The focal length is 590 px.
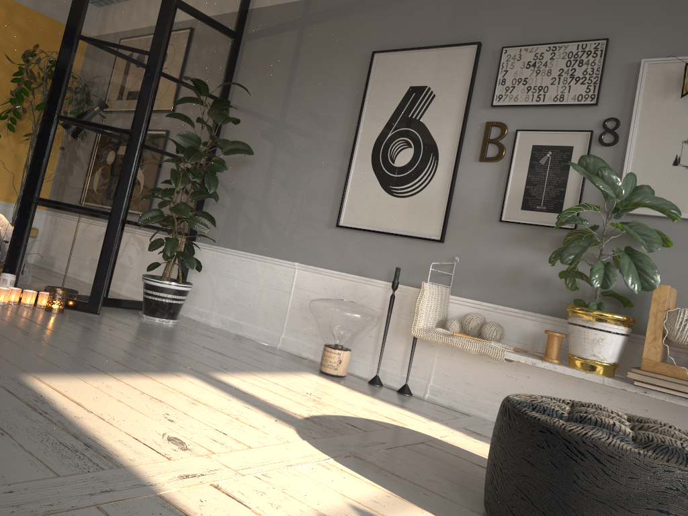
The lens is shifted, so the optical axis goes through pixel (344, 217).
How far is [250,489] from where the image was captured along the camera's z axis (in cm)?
155

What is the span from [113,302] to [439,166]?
258 cm

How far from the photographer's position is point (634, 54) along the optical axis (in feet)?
9.98

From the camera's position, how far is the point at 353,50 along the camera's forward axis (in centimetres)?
424

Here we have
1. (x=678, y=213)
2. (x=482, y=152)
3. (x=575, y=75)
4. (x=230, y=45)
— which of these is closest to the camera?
(x=678, y=213)

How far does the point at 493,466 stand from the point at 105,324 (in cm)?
270

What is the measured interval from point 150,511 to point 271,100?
3702mm

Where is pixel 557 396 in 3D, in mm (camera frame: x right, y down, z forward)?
(1059, 888, 2942)

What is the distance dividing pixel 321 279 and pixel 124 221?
61.7 inches

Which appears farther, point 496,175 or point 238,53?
point 238,53

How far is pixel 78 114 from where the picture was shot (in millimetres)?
3914

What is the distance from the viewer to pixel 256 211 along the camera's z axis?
4525mm

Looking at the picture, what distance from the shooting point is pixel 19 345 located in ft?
8.59

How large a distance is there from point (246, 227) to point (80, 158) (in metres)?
1.27

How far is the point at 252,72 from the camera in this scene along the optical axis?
192 inches

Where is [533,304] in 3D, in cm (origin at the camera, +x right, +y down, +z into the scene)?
(99, 45, 311)

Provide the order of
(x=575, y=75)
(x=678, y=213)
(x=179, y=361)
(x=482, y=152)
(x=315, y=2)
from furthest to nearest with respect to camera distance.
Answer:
(x=315, y=2), (x=482, y=152), (x=575, y=75), (x=179, y=361), (x=678, y=213)

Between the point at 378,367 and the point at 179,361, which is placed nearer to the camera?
the point at 179,361

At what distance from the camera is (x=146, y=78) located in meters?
3.96

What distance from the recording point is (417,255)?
3588 millimetres

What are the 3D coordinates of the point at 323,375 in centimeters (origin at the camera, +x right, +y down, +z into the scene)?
(-12, 91, 341)

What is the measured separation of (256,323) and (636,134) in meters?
2.75
